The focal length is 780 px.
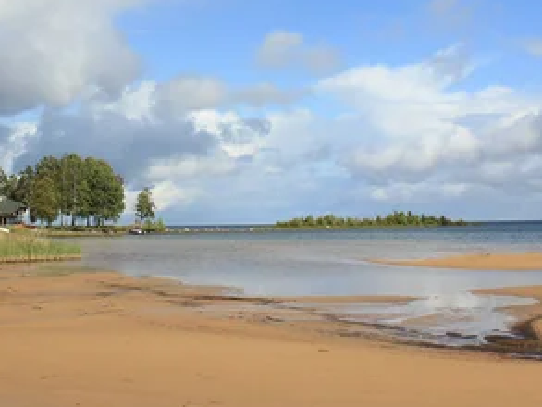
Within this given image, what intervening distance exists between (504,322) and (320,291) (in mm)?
9723

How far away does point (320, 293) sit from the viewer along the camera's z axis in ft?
93.8

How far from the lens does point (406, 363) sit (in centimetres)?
1303

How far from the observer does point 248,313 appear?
71.3 feet

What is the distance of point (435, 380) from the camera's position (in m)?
11.6

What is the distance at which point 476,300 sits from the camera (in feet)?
86.3

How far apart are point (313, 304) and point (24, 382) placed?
1446cm

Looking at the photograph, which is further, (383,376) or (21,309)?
(21,309)

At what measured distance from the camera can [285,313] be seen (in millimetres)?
21808

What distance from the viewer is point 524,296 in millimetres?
27417

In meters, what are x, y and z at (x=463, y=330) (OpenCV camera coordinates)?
(4.42, 2.93, 19.08)

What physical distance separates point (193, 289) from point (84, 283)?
4.79 meters

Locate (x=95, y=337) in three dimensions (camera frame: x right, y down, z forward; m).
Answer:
(-3.59, 2.74, 15.77)

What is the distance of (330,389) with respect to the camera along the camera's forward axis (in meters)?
10.8

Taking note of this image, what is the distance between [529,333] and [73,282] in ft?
63.3

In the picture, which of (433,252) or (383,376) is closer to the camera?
(383,376)

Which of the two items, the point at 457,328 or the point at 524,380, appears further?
the point at 457,328

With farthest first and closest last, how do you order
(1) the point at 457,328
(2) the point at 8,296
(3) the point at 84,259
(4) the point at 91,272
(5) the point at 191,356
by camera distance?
(3) the point at 84,259 > (4) the point at 91,272 > (2) the point at 8,296 > (1) the point at 457,328 > (5) the point at 191,356

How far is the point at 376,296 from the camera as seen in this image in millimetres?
26873

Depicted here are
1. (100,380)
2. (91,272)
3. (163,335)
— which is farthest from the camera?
(91,272)

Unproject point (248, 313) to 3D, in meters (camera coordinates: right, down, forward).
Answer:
(-0.64, 3.02, 21.73)

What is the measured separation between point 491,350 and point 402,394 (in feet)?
19.8

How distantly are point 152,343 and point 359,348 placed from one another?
3.88 meters
